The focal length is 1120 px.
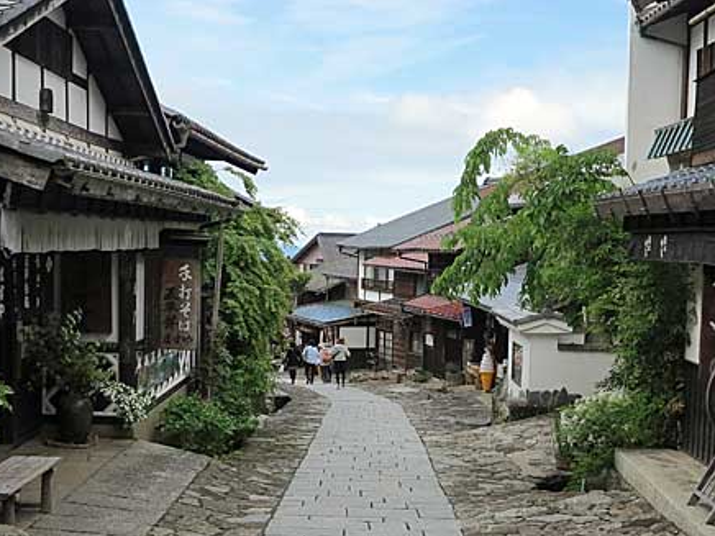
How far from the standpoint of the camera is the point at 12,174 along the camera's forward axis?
366 inches

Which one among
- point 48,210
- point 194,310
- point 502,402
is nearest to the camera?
point 48,210

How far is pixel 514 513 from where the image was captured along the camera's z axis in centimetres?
1384

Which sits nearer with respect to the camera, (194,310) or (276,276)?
(194,310)

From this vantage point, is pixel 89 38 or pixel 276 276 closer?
pixel 89 38

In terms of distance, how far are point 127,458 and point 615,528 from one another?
21.9 feet

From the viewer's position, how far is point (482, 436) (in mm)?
24448

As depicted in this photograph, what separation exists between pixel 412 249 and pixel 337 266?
2302cm

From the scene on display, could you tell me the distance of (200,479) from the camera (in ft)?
49.1

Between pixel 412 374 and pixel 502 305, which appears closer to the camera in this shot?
pixel 502 305

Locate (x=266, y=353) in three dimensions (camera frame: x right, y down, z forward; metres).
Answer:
(-2.07, 1.95, 25.47)

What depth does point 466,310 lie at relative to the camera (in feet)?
143

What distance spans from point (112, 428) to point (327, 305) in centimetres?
5440

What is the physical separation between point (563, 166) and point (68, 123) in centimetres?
759

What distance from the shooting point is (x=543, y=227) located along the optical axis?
17576 millimetres

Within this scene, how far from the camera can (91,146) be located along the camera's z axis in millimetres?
17900

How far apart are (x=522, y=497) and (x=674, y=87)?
277 inches

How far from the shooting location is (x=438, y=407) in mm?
34978

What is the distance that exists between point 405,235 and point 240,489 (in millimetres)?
46397

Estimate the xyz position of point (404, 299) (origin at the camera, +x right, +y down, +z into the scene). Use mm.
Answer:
(2422, 1622, 57417)

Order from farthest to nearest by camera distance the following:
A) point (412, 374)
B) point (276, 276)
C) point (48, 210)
point (412, 374) > point (276, 276) > point (48, 210)

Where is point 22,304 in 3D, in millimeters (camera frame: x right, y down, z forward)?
(-4424, 487, 14949)

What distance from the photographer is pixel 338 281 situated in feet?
245
